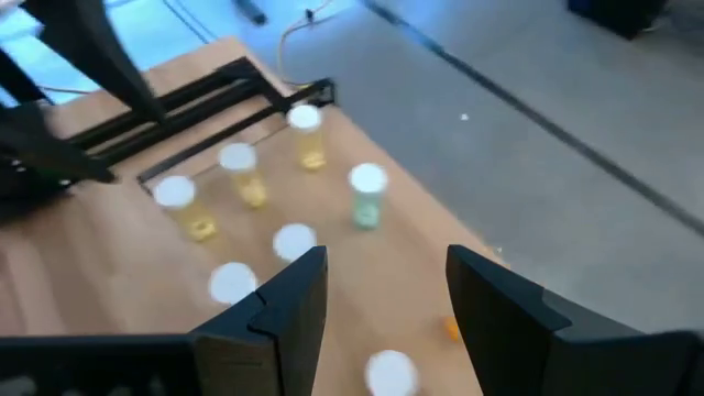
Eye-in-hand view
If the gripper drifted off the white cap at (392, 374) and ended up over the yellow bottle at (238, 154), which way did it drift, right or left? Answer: left
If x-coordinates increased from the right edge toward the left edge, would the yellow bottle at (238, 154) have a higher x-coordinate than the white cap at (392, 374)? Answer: yes
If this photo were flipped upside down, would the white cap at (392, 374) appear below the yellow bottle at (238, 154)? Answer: no
